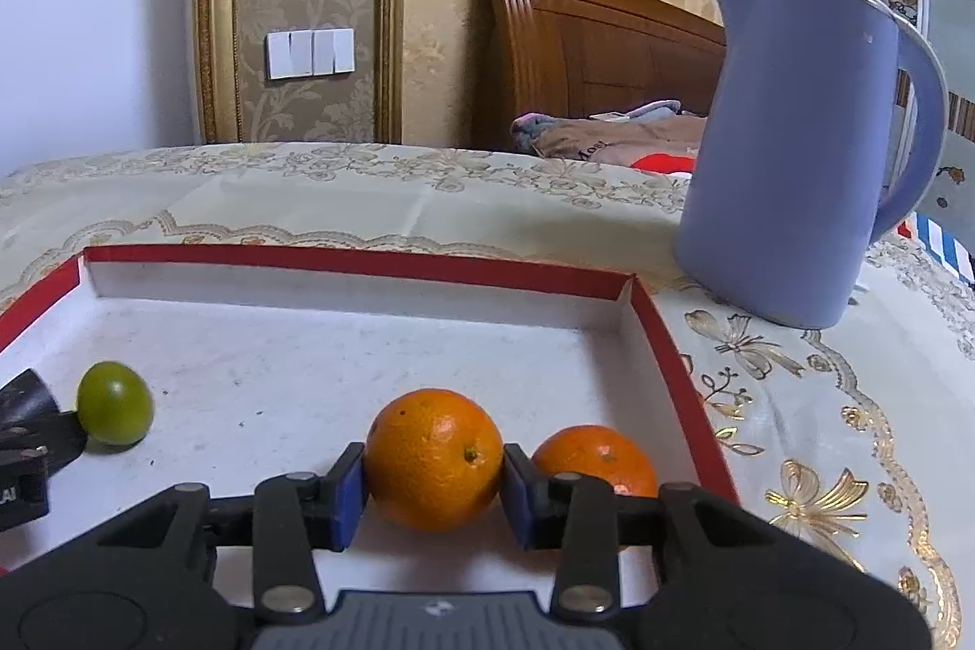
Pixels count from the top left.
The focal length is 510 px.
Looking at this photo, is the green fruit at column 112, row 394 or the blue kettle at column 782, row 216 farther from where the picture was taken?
the blue kettle

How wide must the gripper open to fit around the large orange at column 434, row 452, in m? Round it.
about 0.03m

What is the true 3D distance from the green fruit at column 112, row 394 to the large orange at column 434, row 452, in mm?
about 125mm

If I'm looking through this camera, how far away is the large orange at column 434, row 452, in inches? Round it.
about 5in

